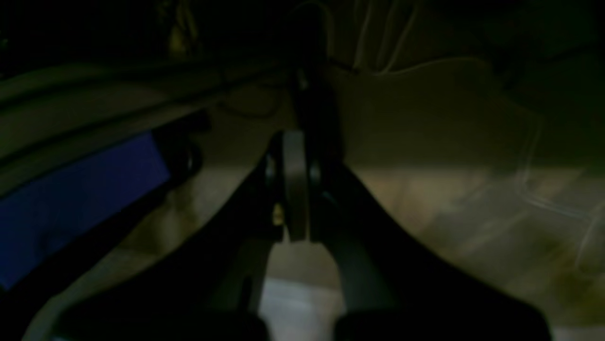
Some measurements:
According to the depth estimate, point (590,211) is 17 cm from the camera.
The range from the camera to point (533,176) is 17 cm.
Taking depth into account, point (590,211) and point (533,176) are 4 cm apart.
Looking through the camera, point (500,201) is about 19 cm away.
